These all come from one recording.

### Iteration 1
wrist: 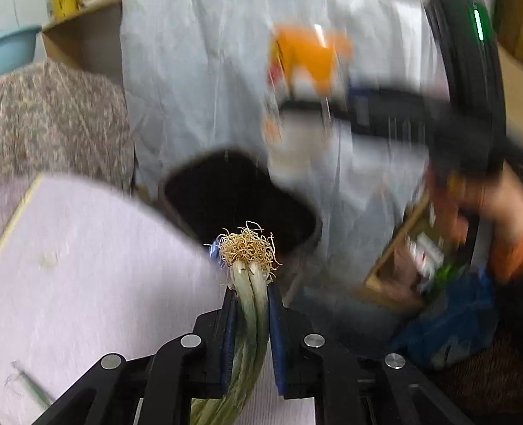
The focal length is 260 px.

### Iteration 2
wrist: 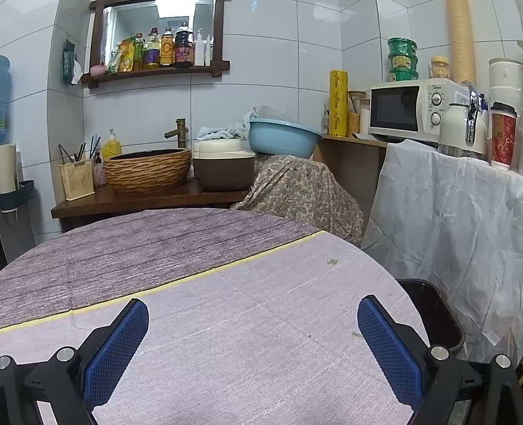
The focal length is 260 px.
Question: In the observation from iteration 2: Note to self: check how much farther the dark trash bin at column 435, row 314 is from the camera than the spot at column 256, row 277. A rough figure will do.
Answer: 154 mm

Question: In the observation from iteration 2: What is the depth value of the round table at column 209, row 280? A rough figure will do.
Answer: 400 mm

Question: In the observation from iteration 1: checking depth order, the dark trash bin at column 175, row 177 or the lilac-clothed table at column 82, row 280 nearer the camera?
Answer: the lilac-clothed table

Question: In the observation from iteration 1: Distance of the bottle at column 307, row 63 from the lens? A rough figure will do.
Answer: 141 mm

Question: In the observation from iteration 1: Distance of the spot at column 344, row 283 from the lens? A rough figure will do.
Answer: 693 mm

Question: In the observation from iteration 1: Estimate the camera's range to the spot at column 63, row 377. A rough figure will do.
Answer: 124 mm

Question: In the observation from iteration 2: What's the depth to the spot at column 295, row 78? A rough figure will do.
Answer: 1332 mm

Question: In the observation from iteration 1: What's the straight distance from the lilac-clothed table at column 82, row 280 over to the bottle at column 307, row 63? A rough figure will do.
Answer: 238 mm

